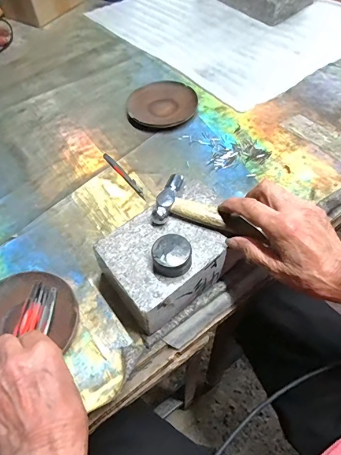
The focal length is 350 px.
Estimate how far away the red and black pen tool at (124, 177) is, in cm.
49.2
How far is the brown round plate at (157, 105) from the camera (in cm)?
57.2
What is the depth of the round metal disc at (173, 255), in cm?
33.4
